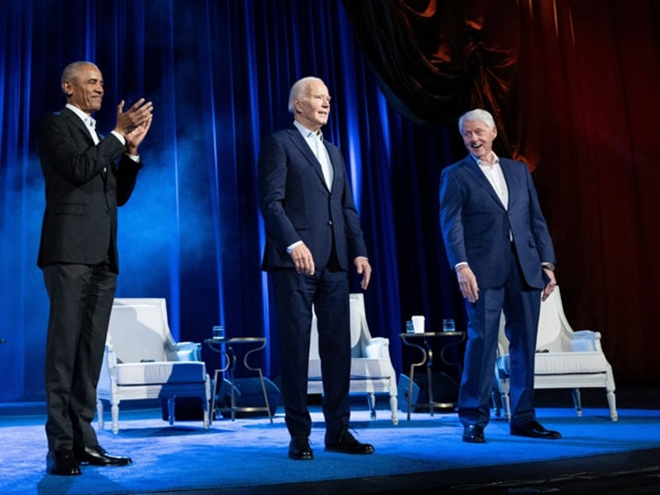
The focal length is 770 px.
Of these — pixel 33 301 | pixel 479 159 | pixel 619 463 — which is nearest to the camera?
pixel 619 463

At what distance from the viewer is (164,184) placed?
6.82 metres

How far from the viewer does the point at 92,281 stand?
8.89 feet

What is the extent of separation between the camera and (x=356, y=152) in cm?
720

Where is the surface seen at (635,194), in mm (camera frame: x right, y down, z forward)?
(2626, -458, 6617)

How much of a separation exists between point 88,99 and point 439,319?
15.0 ft

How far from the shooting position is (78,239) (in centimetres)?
260

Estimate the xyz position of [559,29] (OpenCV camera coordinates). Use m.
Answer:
(2.06, -1.96, 6.93)

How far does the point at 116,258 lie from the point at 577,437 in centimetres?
211

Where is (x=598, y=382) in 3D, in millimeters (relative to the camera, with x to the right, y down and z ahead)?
(1505, 756, 4309)

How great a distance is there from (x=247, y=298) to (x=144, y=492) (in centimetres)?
471

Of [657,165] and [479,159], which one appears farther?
[657,165]

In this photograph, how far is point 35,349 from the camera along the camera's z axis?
641cm

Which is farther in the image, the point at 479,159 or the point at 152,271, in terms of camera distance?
the point at 152,271

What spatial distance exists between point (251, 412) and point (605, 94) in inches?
164

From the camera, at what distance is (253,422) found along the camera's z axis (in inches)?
200

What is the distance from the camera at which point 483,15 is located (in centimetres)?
655

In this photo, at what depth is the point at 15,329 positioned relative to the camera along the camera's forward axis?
6.35 meters

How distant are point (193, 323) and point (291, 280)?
3.95m

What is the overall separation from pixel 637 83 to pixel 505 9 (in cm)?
134

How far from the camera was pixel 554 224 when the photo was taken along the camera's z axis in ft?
21.3

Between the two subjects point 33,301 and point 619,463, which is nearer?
point 619,463

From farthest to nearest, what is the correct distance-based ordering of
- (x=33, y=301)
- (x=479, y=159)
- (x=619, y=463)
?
(x=33, y=301)
(x=479, y=159)
(x=619, y=463)
